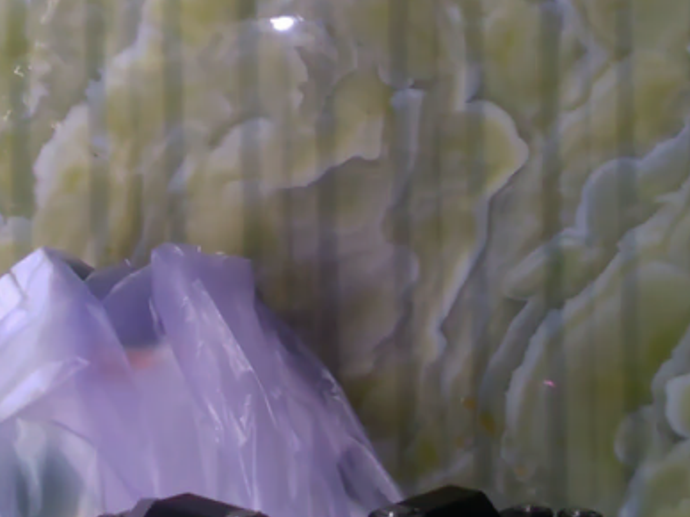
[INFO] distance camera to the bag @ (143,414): 31.8 centimeters
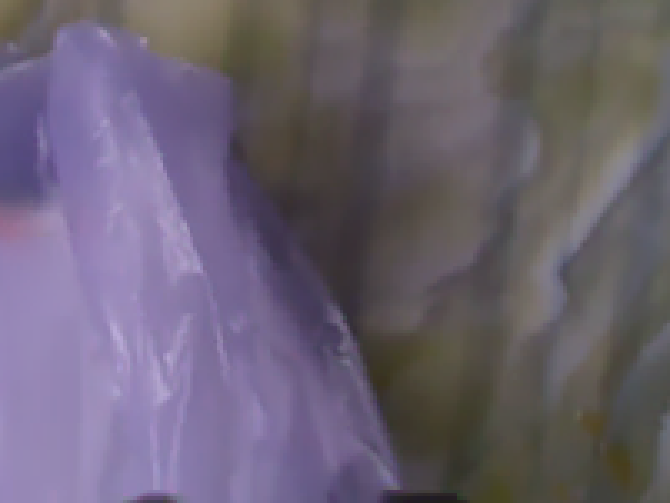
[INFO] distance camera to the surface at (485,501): 43.5 centimeters
